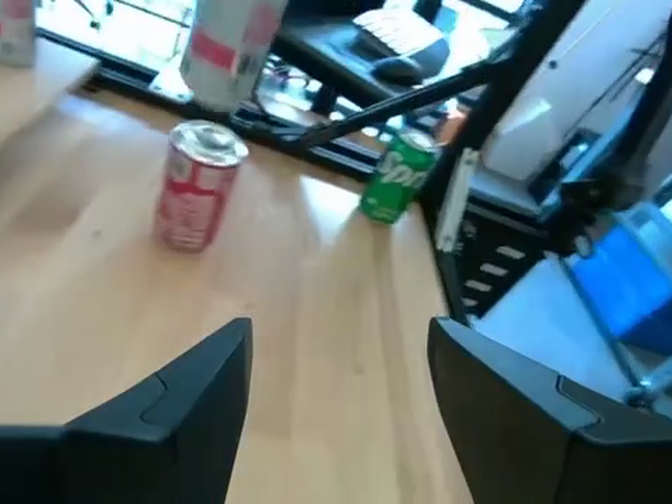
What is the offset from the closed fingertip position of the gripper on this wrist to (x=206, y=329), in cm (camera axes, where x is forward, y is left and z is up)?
(28.6, 11.7, -4.9)

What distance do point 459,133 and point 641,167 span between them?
0.28 metres

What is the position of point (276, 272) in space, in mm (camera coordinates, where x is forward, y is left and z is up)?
(487, 65, -22)

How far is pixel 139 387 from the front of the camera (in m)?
0.07

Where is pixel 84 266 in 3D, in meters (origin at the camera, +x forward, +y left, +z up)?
(0.387, 0.226, -0.013)

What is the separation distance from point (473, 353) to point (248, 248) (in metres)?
0.43

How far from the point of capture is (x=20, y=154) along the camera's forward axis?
449mm

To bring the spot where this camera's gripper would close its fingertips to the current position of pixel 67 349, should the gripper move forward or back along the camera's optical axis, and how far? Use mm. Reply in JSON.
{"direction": "forward", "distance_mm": 218}

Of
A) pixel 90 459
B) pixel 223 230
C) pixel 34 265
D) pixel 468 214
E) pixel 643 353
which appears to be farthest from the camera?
pixel 643 353

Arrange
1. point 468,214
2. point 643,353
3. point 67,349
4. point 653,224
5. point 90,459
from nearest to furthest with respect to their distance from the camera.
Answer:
point 90,459
point 67,349
point 468,214
point 643,353
point 653,224

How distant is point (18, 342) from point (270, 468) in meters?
0.21

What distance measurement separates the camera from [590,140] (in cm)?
327.6

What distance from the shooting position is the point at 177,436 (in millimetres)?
57

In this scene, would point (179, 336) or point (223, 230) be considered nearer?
point (179, 336)

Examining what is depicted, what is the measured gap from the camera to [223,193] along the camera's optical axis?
409 millimetres

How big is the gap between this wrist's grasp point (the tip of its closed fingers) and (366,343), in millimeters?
367

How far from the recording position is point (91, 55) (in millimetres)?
619

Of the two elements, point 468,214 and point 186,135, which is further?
point 468,214

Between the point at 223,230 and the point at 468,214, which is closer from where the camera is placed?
the point at 223,230

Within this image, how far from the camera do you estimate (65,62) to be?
1.721ft

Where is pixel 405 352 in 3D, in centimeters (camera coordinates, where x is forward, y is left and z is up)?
(48.4, -7.1, -10.5)

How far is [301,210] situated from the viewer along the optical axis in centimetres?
59.0

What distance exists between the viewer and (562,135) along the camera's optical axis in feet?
11.78

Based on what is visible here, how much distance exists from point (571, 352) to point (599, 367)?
0.494 ft

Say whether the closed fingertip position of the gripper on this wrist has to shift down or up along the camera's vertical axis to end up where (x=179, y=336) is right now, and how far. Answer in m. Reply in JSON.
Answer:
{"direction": "down", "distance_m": 0.053}

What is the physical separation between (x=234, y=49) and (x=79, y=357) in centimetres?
25.5

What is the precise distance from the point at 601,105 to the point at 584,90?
165 millimetres
